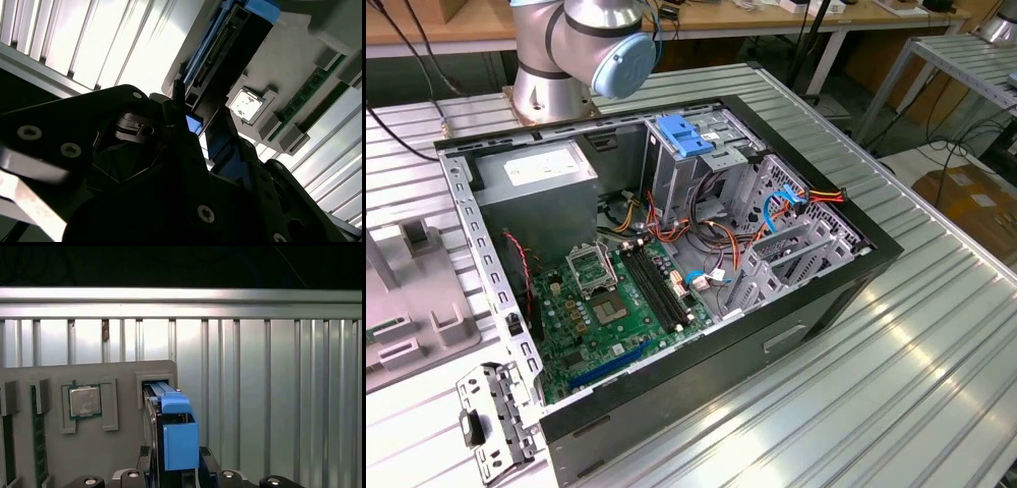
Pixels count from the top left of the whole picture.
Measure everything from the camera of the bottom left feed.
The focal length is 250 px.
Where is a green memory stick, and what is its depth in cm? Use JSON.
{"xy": [39, 440], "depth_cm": 26.5}
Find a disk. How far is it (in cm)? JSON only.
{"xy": [173, 423], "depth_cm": 13.8}
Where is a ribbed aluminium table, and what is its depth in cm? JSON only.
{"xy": [274, 395], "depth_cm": 30.9}
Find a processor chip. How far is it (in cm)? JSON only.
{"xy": [85, 402], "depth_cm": 27.4}
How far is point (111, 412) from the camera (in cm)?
27.8
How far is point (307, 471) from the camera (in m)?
0.314
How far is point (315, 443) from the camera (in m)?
0.314
